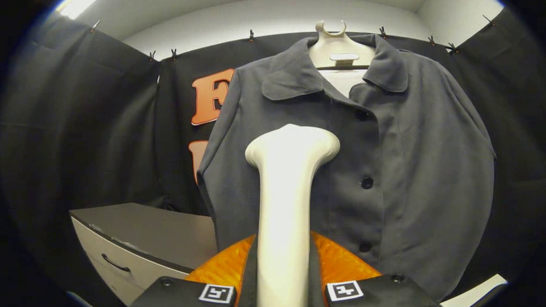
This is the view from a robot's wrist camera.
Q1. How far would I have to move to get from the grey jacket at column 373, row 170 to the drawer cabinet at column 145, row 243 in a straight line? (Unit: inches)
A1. It comes to 17.8 in.

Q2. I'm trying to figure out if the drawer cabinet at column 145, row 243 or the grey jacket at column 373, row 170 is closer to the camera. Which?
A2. The grey jacket is nearer the lens.

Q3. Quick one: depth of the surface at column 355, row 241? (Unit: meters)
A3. 0.211 m from the camera.

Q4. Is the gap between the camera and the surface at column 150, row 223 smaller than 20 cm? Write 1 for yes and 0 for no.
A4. 0

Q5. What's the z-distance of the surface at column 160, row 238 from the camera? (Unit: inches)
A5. Estimated at 13.7 in.

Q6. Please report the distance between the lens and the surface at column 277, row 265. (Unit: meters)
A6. Approximately 0.094 m.

